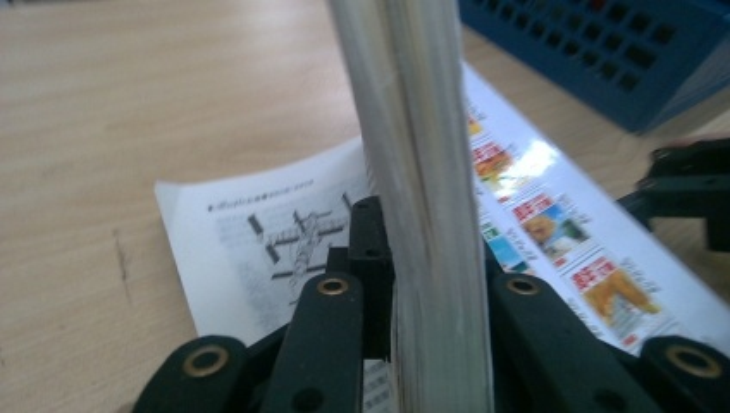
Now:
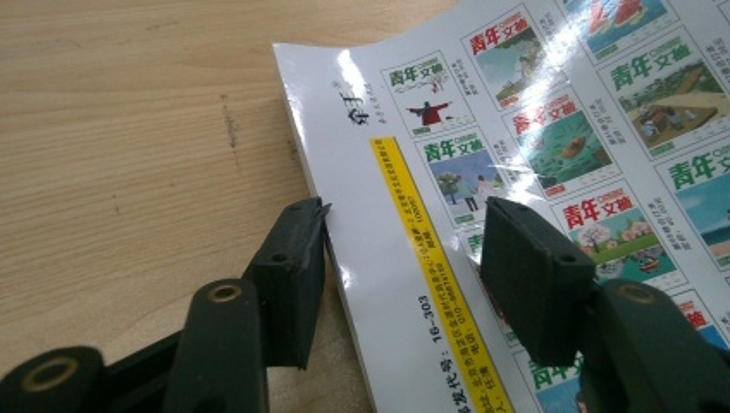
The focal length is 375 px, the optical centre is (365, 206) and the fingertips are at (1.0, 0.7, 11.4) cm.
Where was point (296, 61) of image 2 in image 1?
[177, 199]
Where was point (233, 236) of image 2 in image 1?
[121, 367]
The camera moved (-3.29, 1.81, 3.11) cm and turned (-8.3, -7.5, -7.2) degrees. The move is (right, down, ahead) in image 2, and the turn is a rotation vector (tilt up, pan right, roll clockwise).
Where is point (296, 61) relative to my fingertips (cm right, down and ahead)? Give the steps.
In image 1: (177, 199)
Lens distortion: small
Without the rotation = (177, 199) rotated by (8.3, 7.5, 7.2) degrees = (238, 126)
Parallax in y = 126 − 61 = 65 px
Pixels from centre = 126 − 206 = -80 px
Depth = (focal length × move down − pixels from centre × move ahead) ÷ parallax = (375 × 1.81 − (-80) × 3.11) ÷ 65 = (678.75 − (-248.8)) ÷ 65 = 927.55 ÷ 65 = 14.3 cm
Right of the camera = (x − centre x) × depth ÷ focal length = (296 − 365) × 14.3 ÷ 375 = -2.6 cm
Down from the camera = (y − centre y) × depth ÷ focal length = (61 − 206) × 14.3 ÷ 375 = -5.5 cm
From the fingertips = (right, down, depth) − fingertips = (-2.6, -5.5, 14.3) − (1.0, 0.7, 11.4) = (-3.6, -6.2, 2.9) cm
Would the fingertips close on that exact spot? no
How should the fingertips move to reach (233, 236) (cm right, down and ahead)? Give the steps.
In image 1: (121, 367)
Lens distortion: small
Without the rotation = (121, 367) rotated by (8.3, 7.5, 7.2) degrees = (181, 272)
Parallax in x = 181 − 233 = -52 px
Pixels from centre = 181 − 365 = -184 px
Depth = (focal length × move right − pixels from centre × move ahead) ÷ parallax = (375 × (-3.29) − (-184) × 3.11) ÷ (-52) = (-1233.75 − (-572.24)) ÷ (-52) = -661.51 ÷ (-52) = 12.7 cm
Right of the camera = (x − centre x) × depth ÷ focal length = (233 − 365) × 12.7 ÷ 375 = -4.5 cm
Down from the camera = (y − centre y) × depth ÷ focal length = (236 − 206) × 12.7 ÷ 375 = 1.0 cm
From the fingertips = (right, down, depth) − fingertips = (-4.5, 1.0, 12.7) − (1.0, 0.7, 11.4) = (-5.5, 0.3, 1.3) cm
Would the fingertips close on that exact spot? no
